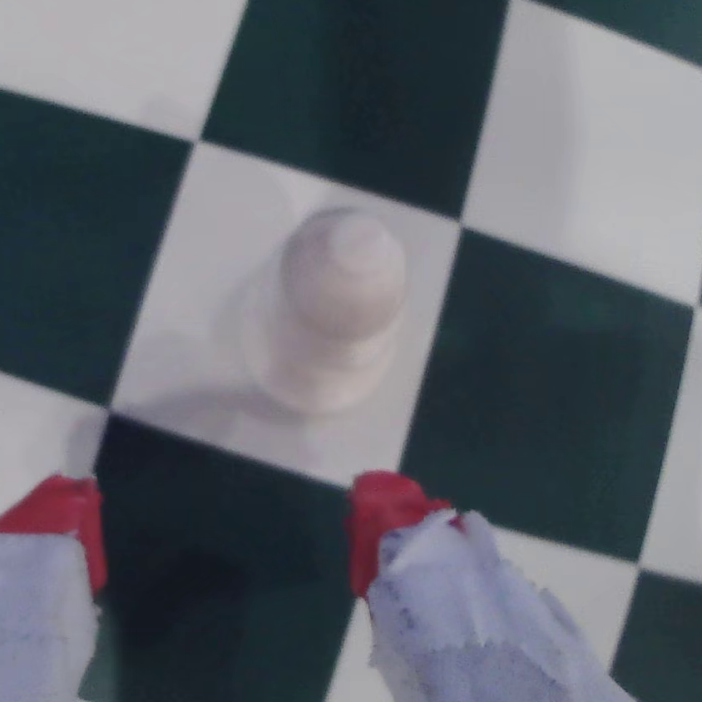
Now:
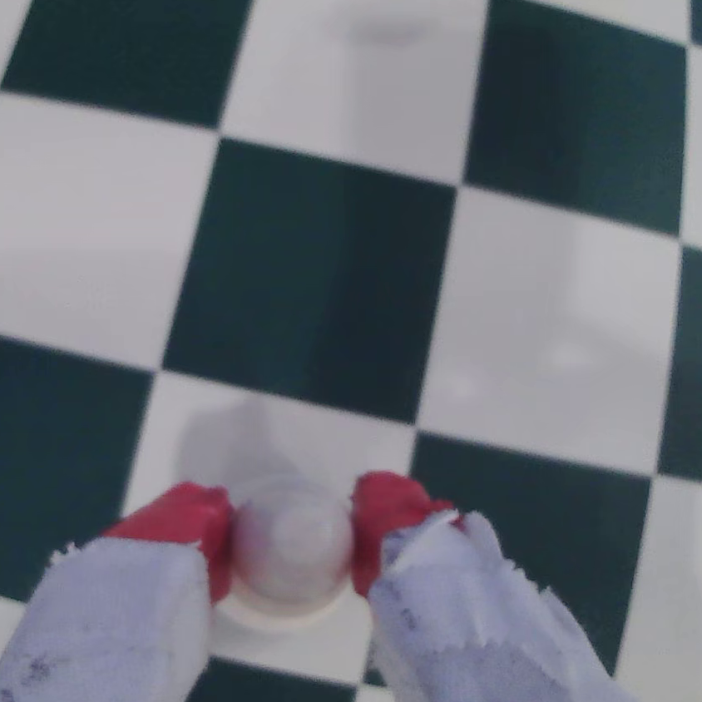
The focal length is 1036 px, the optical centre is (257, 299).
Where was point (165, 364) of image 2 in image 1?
[204, 138]
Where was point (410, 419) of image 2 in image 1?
[455, 215]
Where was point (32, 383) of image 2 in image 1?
[60, 147]
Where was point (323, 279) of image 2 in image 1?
[373, 67]
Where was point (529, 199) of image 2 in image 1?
[581, 18]
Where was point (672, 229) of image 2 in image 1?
out of view
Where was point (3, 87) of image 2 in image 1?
out of view
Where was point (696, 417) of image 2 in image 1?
out of view
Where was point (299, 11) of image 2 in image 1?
out of view
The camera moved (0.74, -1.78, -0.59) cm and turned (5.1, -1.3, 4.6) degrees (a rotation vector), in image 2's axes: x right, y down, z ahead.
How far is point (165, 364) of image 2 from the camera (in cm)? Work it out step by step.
Match in image 1: (204, 138)
Lens distortion: small
With the camera's turn undone = (204, 138) rotated by (-5.1, 1.3, -4.6) degrees = (219, 235)
Parallax in y = 235 - 364 = -129 px
Pixels from centre = 235 - 299 = -64 px
Depth = (focal length * move down - pixels from centre * move ahead) / parallax = (1036 * (-1.78) - (-64) * (-0.59)) / (-129) = (-1844.08 - 37.76) / (-129) = -1881.84 / (-129) = 14.6 cm
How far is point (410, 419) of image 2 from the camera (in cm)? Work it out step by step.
Match in image 1: (455, 215)
Lens distortion: small
With the camera's turn undone = (455, 215) rotated by (-5.1, 1.3, -4.6) degrees = (475, 291)
Parallax in y = 291 - 419 = -128 px
Pixels from centre = 291 - 299 = -8 px
Depth = (focal length * move down - pixels from centre * move ahead) / parallax = (1036 * (-1.78) - (-8) * (-0.59)) / (-128) = (-1844.08 - 4.72) / (-128) = -1848.8 / (-128) = 14.4 cm
